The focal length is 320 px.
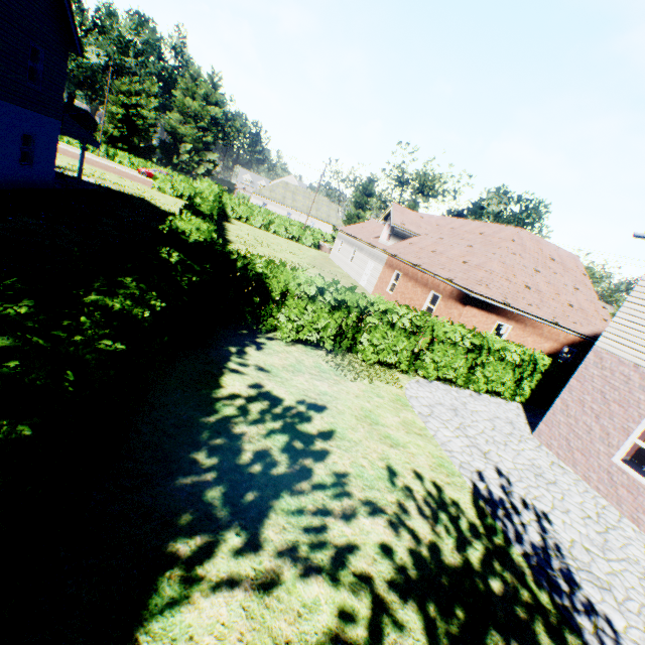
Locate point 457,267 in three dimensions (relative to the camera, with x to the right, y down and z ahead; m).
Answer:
(7.42, -3.03, 17.78)

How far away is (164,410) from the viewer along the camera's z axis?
222 inches

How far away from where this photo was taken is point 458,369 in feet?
39.3

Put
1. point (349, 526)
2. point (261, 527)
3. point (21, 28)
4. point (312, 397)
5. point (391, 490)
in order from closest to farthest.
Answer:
point (261, 527)
point (349, 526)
point (391, 490)
point (312, 397)
point (21, 28)

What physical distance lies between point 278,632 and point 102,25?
9557 cm

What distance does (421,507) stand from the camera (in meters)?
5.81

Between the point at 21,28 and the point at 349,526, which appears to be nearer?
the point at 349,526

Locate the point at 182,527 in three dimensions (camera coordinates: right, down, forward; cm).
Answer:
(-171, 251, 395)

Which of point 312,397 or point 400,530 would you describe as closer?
point 400,530

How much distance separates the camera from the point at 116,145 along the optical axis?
5519cm

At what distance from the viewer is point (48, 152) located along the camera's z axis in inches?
654

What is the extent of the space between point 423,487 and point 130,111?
245 ft

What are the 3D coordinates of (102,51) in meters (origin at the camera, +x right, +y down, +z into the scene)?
(-41.46, -50.95, 60.72)

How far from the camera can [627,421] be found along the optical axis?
28.5ft

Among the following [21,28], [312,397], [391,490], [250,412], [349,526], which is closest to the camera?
[349,526]

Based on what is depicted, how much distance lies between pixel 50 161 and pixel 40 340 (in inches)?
799

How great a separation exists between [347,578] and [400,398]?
603 centimetres

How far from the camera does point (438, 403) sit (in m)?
10.4

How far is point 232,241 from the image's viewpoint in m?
23.9

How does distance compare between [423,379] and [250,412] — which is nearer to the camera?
[250,412]

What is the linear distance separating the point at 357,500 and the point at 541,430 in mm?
8513

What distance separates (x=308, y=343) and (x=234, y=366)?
3.26 meters

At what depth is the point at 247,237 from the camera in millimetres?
28719
